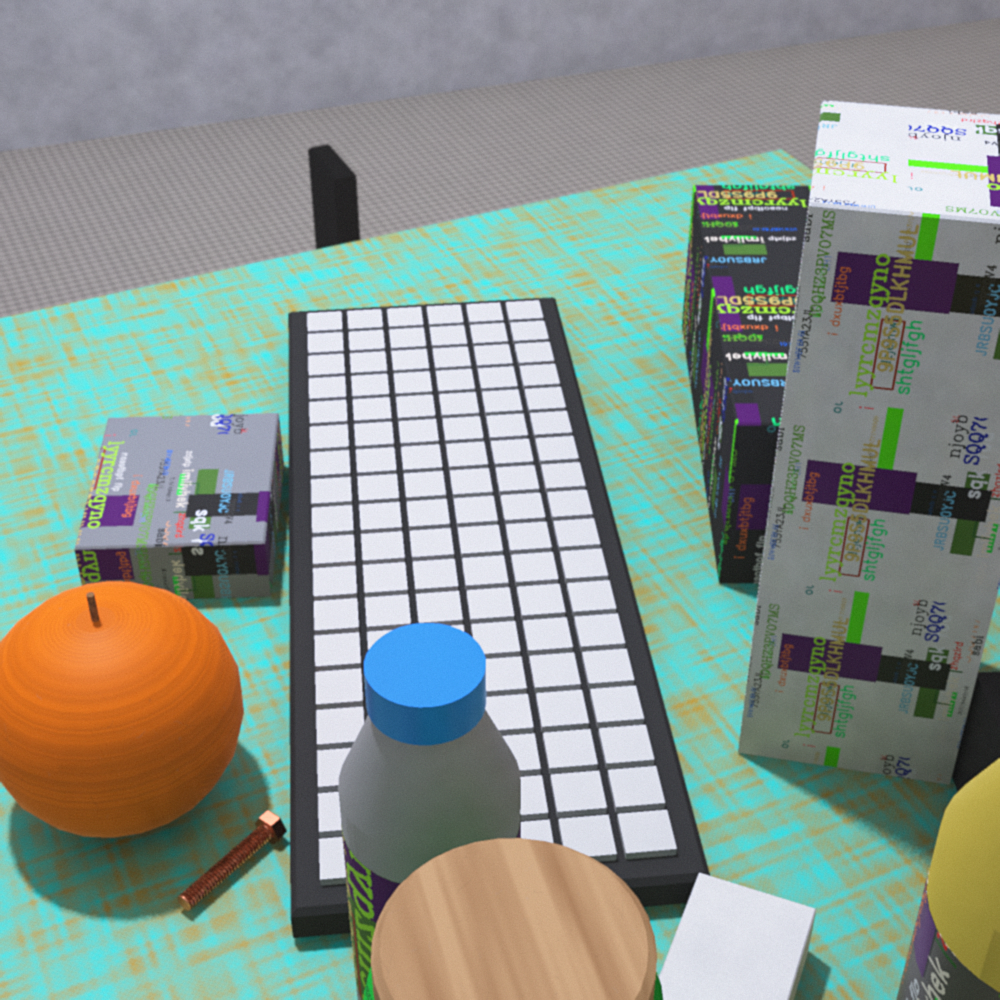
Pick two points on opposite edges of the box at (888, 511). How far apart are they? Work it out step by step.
True size: about 22.0 cm
Edges: (855, 769), (941, 110)
Size in the image = sqrt((941 - 855)^2 + (769 - 110)^2) = 665 px
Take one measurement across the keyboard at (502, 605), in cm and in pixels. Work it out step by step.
True size: about 12.9 cm
Edges: (289, 625), (634, 594)
Size in the image = sqrt((634 - 289)^2 + (625 - 594)^2) = 346 px
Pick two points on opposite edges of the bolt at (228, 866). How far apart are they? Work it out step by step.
True size: about 4.2 cm
Edges: (185, 909), (280, 818)
Size in the image = sqrt((280 - 185)^2 + (909 - 818)^2) = 132 px
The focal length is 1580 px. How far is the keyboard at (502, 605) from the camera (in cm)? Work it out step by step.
Depth = focal length * true size / size in the image = 1580 * 12.9 / 346 = 58.9 cm
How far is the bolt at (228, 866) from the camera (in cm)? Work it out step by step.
Depth = focal length * true size / size in the image = 1580 * 4.2 / 132 = 50.3 cm
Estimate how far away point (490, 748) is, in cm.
39.8
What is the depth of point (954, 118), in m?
0.463
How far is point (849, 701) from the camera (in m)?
0.523
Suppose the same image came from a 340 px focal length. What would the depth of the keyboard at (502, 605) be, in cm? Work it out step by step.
Depth = focal length * true size / size in the image = 340 * 12.9 / 346 = 12.7 cm
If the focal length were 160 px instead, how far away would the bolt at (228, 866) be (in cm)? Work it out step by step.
Depth = focal length * true size / size in the image = 160 * 4.2 / 132 = 5.1 cm
